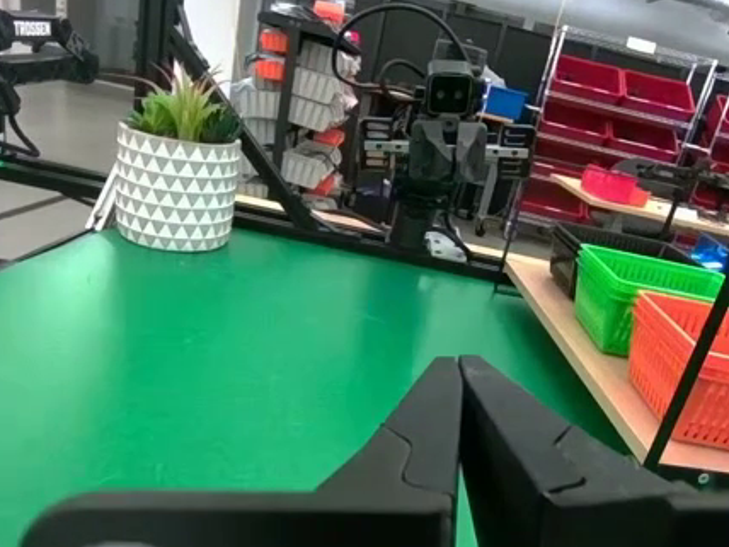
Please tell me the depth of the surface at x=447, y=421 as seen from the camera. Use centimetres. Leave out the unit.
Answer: 7.5
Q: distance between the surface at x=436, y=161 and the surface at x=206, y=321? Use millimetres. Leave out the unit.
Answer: 263
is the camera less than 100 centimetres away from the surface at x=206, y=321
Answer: yes
